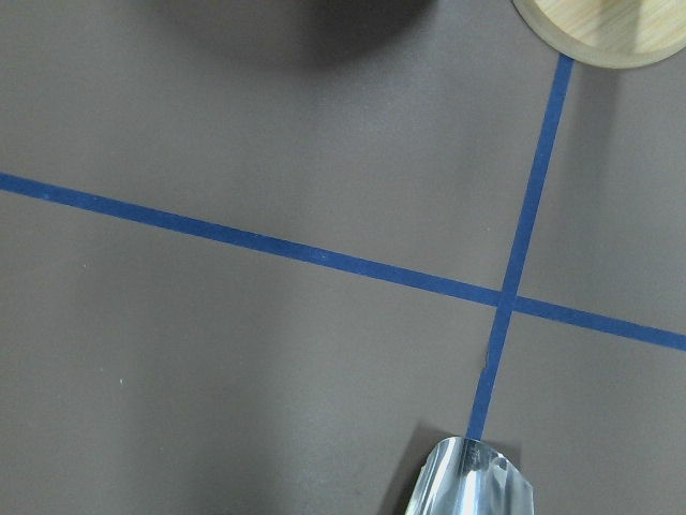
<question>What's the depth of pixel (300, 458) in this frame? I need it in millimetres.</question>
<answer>It's roughly 306 millimetres from the lens.</answer>
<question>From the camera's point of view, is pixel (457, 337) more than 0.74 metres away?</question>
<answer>No.</answer>
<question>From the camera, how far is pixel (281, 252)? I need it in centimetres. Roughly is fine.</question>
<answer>Somewhere near 30 centimetres.</answer>
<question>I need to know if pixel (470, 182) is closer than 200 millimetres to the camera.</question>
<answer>No.</answer>
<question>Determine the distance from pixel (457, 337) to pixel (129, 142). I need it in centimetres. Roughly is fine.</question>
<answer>I'd say 23 centimetres.</answer>
